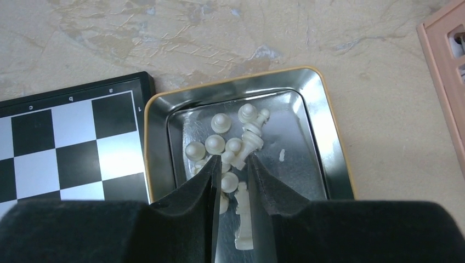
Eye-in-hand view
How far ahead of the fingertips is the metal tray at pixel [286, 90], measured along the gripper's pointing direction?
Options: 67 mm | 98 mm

67 mm

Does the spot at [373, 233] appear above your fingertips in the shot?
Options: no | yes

no

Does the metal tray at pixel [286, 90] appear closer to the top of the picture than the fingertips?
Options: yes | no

yes

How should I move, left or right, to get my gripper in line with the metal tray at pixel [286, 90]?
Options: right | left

right

